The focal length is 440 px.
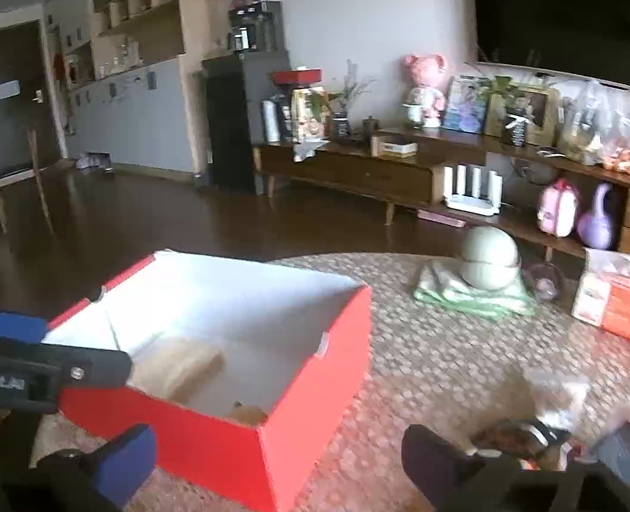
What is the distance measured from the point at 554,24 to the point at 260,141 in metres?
1.720

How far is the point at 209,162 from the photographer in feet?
9.794

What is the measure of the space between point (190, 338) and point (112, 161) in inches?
160.15

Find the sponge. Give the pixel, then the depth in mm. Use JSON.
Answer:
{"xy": [177, 363], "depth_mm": 444}

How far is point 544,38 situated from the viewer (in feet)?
4.949

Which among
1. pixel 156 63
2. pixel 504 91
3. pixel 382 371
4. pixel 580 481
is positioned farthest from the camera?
pixel 156 63

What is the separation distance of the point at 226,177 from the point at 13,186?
278.0 centimetres

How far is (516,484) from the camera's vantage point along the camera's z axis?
73mm

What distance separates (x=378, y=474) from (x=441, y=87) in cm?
200.1

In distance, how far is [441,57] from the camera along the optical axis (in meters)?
1.900

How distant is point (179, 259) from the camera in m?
0.513

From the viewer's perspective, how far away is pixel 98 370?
0.547 ft

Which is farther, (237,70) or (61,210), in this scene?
(61,210)

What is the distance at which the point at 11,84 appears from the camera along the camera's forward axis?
4.033 meters

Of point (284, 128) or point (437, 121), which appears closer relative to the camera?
point (437, 121)

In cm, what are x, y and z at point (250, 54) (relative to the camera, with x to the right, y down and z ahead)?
(-34.9, -118.0, 238.2)

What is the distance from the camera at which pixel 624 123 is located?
4.326 feet

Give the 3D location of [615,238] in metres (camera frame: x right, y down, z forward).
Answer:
(1.127, -0.112, 1.398)

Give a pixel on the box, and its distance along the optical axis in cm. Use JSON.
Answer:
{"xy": [219, 444], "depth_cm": 27.8}
